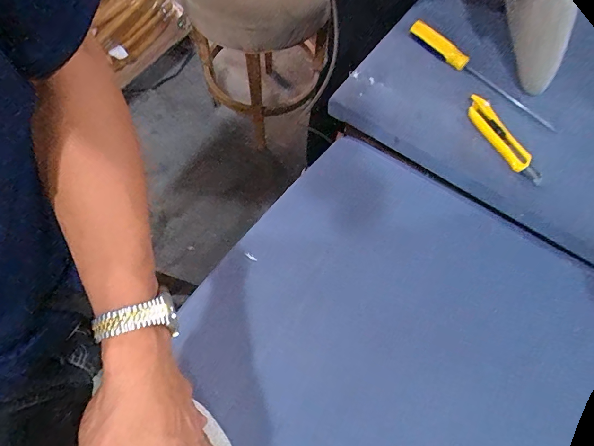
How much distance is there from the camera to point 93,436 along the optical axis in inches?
9.50

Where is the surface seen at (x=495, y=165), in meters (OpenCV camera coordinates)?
(0.290, -0.083, 0.537)

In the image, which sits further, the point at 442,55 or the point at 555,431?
the point at 442,55

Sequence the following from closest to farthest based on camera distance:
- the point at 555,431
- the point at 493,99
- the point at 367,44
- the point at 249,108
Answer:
1. the point at 555,431
2. the point at 493,99
3. the point at 367,44
4. the point at 249,108

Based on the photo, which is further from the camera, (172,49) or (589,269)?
(172,49)

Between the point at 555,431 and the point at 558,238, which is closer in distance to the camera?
the point at 555,431

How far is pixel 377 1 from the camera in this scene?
2.020 feet

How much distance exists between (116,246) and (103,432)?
0.122m

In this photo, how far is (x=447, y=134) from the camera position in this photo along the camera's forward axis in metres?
0.564

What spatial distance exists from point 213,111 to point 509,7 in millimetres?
1278

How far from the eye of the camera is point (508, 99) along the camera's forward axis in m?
0.568

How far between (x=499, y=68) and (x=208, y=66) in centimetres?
109.2

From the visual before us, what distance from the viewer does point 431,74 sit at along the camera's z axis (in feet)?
2.081

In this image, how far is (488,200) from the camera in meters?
0.554

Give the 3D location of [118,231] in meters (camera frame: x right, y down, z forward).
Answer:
(-0.129, 0.006, 0.267)

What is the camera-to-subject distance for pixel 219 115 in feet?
5.139

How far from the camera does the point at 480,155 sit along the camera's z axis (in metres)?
0.543

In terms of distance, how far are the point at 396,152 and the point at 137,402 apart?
19.79 inches

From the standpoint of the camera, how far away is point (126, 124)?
0.284 metres

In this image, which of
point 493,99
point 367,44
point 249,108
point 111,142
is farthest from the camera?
point 249,108

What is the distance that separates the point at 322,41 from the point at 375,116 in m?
0.909

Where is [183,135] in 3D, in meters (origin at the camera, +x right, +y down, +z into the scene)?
(-0.492, -0.379, 1.591)

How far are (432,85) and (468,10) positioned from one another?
12.2 cm
